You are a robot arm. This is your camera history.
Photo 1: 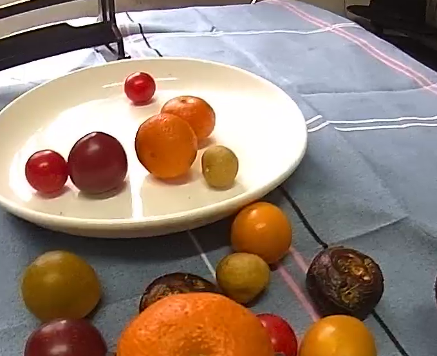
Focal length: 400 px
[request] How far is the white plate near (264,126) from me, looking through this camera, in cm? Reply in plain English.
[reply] Maybe 33.2cm.
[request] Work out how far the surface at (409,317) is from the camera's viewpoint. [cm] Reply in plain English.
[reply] The depth is 19.8cm.
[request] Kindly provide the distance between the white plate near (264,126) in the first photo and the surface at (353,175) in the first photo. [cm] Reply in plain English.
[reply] Roughly 8.3cm.
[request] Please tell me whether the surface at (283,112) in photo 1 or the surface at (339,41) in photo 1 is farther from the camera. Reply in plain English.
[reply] Farther: the surface at (339,41) in photo 1
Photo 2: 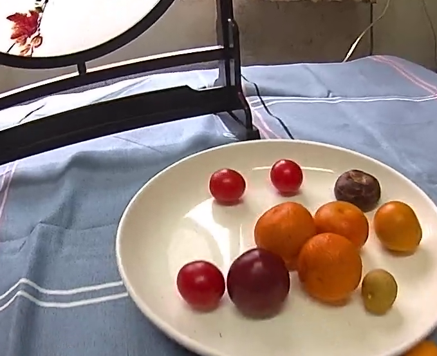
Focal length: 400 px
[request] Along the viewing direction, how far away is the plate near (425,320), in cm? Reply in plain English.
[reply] Maybe 20.7cm.
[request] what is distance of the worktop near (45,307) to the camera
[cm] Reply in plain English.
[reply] I'd estimate 26.1cm.
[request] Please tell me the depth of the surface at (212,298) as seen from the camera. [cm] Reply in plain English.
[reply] 24.1cm from the camera.
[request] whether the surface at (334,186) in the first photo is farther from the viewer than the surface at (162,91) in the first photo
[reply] Nope.
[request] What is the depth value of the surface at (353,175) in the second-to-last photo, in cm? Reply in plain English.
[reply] Around 30.5cm.
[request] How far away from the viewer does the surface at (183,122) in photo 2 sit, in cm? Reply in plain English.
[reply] 52.8cm from the camera.
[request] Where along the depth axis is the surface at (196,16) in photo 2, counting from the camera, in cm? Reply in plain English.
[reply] Somewhere near 108.2cm.
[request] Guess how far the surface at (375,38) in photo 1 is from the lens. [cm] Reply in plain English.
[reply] 60.9cm from the camera.
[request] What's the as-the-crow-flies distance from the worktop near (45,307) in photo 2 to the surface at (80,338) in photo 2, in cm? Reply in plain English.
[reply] About 4.3cm.
